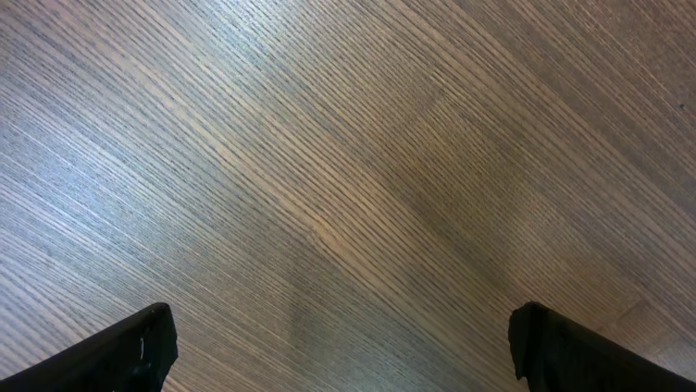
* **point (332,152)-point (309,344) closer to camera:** Point (332,152).
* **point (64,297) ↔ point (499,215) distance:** 9.5 in.
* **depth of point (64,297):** 7.6 in.
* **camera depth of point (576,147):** 6.9 in.
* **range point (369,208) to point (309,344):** 3.5 in.
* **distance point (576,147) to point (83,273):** 10.5 in.
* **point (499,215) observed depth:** 7.2 in.
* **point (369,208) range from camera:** 7.2 in.
